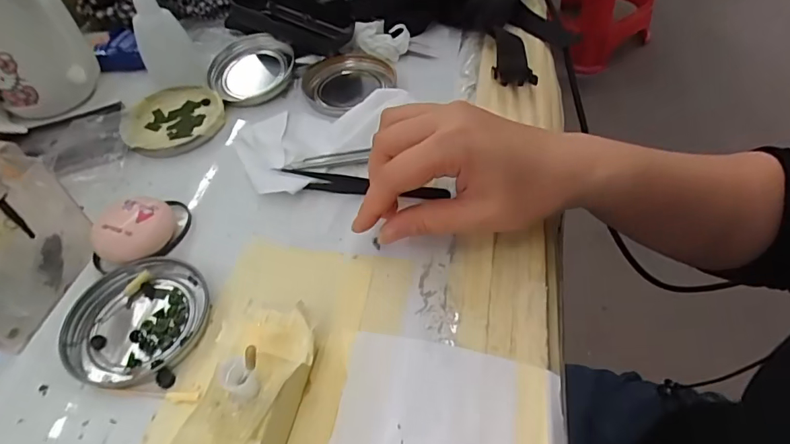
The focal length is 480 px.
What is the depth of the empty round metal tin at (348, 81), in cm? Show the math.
Opposite edges: (311, 106), (389, 64)
Real size ≈ 7.6 cm
Size in the image = √((389 - 311)² + (106 - 64)²) = 89 px
Depth = focal length · real size / size in the image = 480 · 7.6 / 89 = 41.0 cm
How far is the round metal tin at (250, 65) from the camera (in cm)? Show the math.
Opposite edges: (208, 70), (293, 70)
Real size ≈ 7.4 cm
Size in the image = 293 - 208 = 85 px
Depth = focal length · real size / size in the image = 480 · 7.4 / 85 = 41.8 cm
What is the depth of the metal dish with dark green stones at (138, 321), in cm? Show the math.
Opposite edges: (62, 323), (208, 323)
Real size ≈ 8.4 cm
Size in the image = 208 - 62 = 146 px
Depth = focal length · real size / size in the image = 480 · 8.4 / 146 = 27.6 cm
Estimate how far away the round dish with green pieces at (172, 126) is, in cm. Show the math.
Opposite edges: (120, 134), (224, 104)
Real size ≈ 8.8 cm
Size in the image = √((224 - 120)² + (134 - 104)²) = 108 px
Depth = focal length · real size / size in the image = 480 · 8.8 / 108 = 39.1 cm
